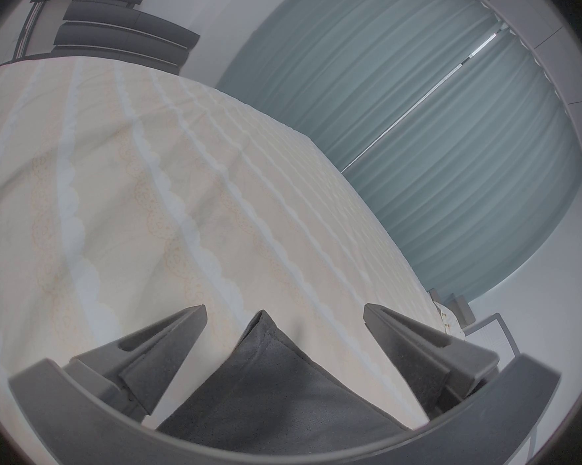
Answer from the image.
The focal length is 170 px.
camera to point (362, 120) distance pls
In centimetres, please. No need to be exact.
107
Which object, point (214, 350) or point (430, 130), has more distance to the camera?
point (430, 130)
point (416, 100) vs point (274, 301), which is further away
point (416, 100)
